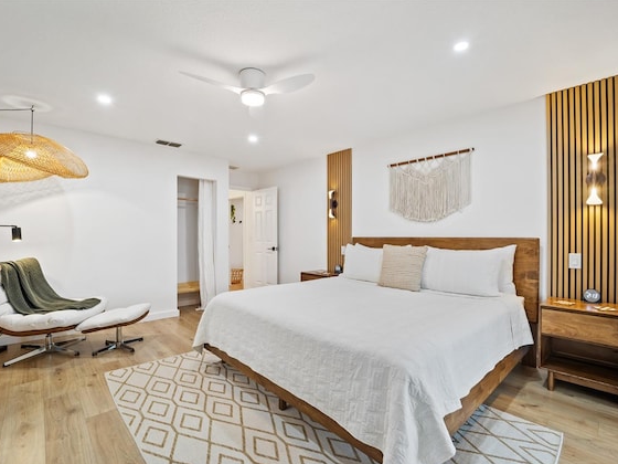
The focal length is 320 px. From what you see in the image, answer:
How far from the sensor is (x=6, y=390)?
2588 millimetres

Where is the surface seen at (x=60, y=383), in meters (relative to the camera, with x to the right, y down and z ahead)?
(-2.07, 1.26, 2.71)

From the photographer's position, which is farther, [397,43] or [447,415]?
[397,43]

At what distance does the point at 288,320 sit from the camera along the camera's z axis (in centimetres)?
218

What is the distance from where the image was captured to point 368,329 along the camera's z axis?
1912 millimetres

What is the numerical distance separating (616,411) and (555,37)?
2622 millimetres

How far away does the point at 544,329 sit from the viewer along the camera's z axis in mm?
2473

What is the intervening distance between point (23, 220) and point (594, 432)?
5637mm

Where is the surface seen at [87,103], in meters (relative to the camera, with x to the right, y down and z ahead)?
(-2.23, -1.30, 3.27)

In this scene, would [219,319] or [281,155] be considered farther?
[281,155]

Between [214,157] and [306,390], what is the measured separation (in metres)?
4.45

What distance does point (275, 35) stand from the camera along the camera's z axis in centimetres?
210

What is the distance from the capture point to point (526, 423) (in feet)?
6.68

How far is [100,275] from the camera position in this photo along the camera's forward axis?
430cm

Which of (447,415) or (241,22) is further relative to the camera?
(241,22)

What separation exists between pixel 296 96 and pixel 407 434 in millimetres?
2824

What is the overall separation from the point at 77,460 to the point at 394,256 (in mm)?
2947

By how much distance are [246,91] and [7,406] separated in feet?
9.48

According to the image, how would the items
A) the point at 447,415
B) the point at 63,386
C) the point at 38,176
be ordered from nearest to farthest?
the point at 447,415
the point at 63,386
the point at 38,176

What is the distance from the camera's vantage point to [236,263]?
8537mm

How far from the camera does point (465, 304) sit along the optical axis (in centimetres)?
254

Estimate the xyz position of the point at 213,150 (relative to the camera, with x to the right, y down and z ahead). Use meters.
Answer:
(-1.50, -1.28, 5.04)

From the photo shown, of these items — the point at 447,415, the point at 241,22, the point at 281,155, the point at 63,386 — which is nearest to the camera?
the point at 447,415
